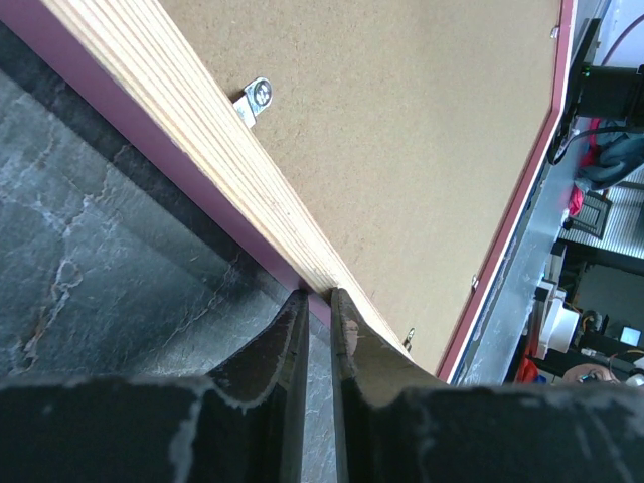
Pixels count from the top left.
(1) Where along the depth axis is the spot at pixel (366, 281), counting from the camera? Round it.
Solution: 20 cm
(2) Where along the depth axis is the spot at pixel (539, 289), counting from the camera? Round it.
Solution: 92 cm
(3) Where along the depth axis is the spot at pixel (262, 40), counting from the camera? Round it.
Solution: 11 cm
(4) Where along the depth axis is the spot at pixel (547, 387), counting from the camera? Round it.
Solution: 3 cm
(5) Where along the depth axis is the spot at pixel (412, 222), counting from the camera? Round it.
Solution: 22 cm
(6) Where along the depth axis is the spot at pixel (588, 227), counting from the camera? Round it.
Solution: 358 cm
